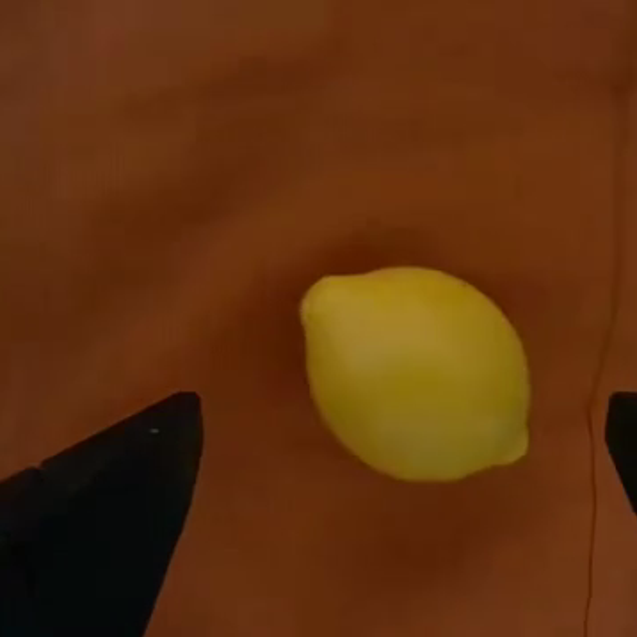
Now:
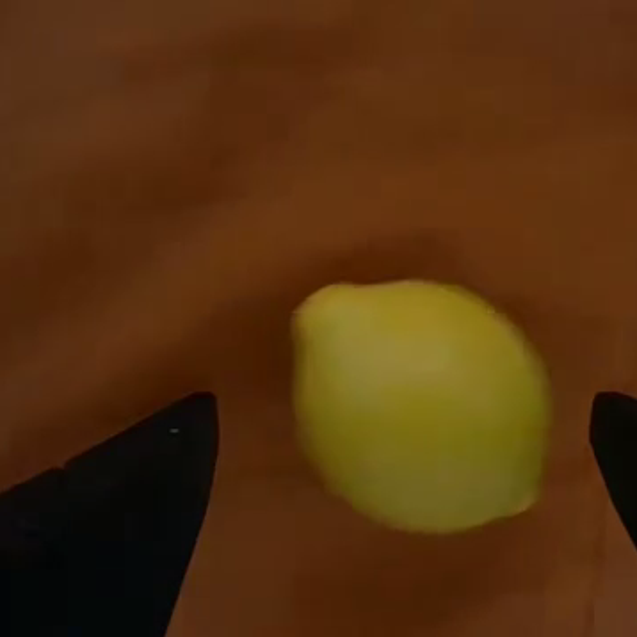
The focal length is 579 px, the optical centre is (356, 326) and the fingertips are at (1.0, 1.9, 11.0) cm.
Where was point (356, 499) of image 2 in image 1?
[367, 461]
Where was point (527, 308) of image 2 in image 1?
[503, 282]
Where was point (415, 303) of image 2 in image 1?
[398, 288]
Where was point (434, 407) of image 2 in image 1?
[424, 375]
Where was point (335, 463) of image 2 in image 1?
[345, 432]
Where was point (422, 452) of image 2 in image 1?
[417, 414]
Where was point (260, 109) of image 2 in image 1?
[255, 130]
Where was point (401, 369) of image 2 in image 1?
[392, 345]
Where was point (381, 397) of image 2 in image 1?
[378, 371]
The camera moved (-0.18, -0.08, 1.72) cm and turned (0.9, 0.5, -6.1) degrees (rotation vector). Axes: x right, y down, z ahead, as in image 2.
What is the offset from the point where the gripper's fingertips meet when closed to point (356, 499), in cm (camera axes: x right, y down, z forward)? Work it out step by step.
Match in image 1: (367, 461)
Lens distortion: small
Corrected for the turn = (367, 461) rotated by (-0.9, -0.5, 6.1) degrees = (347, 471)
Shift in y = 471 − 499 = -28 px
Pixels from centre = 471 − 326 = 145 px
Depth = (focal length × move down − pixels from centre × move ahead) / shift = (579 × (-0.08) − 145 × 1.72) / (-28) = (-46.32 − 249.4) / (-28) = -295.72 / (-28) = 10.6 cm
Right of the camera = (x − centre x) × depth / focal length = (356 − 356) × 10.6 / 579 = 0.0 cm
Down from the camera = (y − centre y) × depth / focal length = (499 − 326) × 10.6 / 579 = 3.2 cm
Offset = (right, down, depth) − fingertips = (0.0, 3.2, 10.6) − (1.0, 1.9, 11.0) = (-1.0, 1.3, -0.4) cm
Would the fingertips close on that exact spot? maybe
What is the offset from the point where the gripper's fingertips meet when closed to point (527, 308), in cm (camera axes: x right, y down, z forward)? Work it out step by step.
Match in image 1: (503, 282)
Lens distortion: small
Corrected for the turn = (503, 282) rotated by (-0.9, -0.5, 6.1) degrees = (501, 307)
Shift in x = 501 − 527 = -26 px
Pixels from centre = 501 − 356 = 145 px
Depth = (focal length × move right − pixels from centre × move ahead) / shift = (579 × (-0.18) − 145 × 1.72) / (-26) = (-104.22 − 249.4) / (-26) = -353.62 / (-26) = 13.6 cm
Right of the camera = (x − centre x) × depth / focal length = (527 − 356) × 13.6 / 579 = 4.0 cm
Down from the camera = (y − centre y) × depth / focal length = (308 − 326) × 13.6 / 579 = -0.4 cm
Offset = (right, down, depth) − fingertips = (4.0, -0.4, 13.6) − (1.0, 1.9, 11.0) = (3.0, -2.3, 2.6) cm
Would the fingertips close on that exact spot? no
